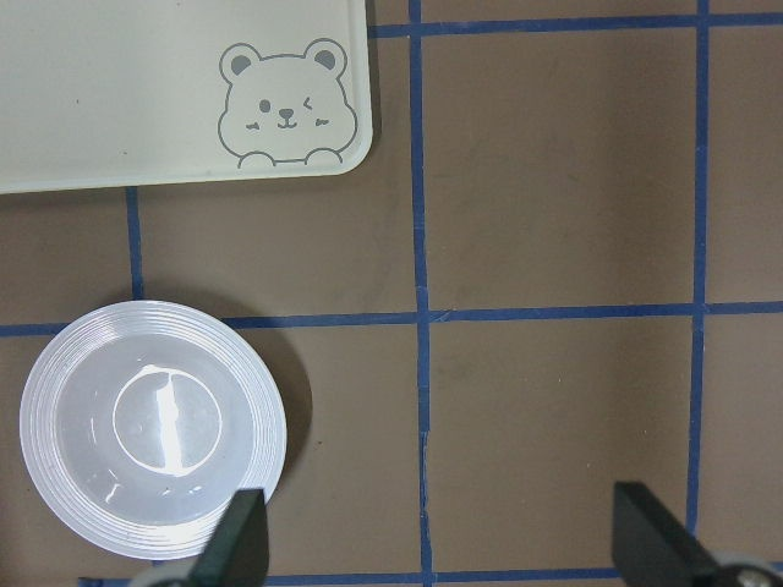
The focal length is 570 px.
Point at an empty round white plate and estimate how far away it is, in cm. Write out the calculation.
Pixel: (42, 428)
Edges: (48, 506), (250, 348)
Size in pixels = sqrt((250 - 48)**2 + (506 - 348)**2) = 256 px
True size ~ 22.3 cm
Distance from the camera = focal length * true size / size in pixels = 570 * 22.3 / 256 = 49.7 cm
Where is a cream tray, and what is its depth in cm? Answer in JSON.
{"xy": [122, 99], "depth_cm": 47.4}
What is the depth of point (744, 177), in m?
0.477
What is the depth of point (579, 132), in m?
0.476
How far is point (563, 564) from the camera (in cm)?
51.7
